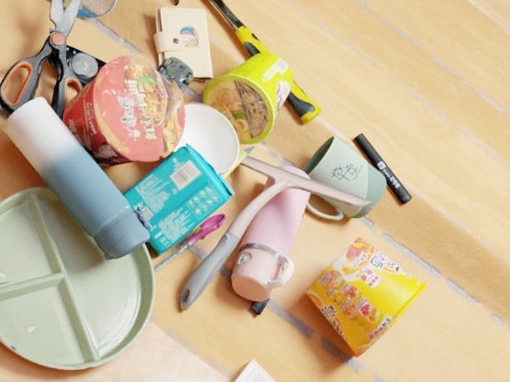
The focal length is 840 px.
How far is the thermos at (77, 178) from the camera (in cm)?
101.9
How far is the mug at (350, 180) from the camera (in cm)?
124.1
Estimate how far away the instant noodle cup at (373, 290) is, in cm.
112.4
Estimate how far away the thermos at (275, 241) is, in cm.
113.8
